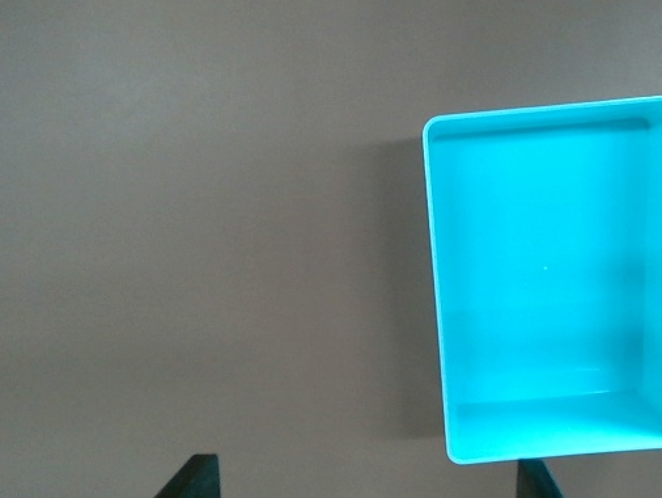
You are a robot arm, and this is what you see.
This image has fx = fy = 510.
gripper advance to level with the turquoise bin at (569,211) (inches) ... 14.9
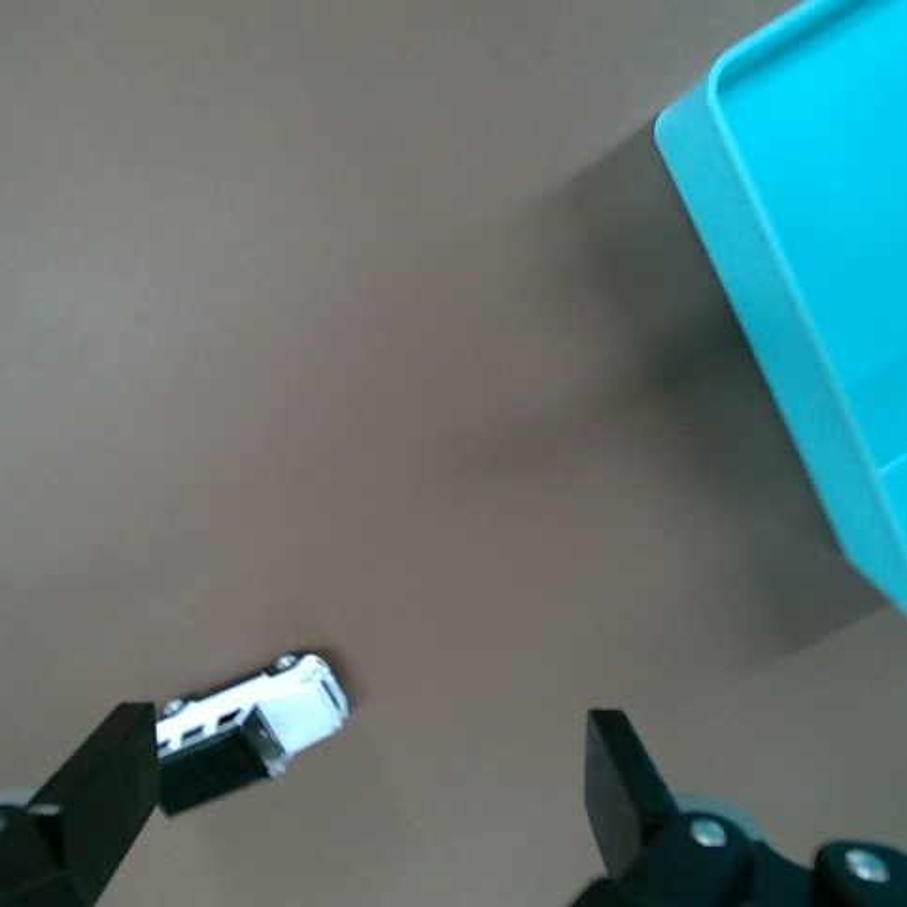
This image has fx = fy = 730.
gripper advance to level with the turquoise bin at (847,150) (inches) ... 9.9
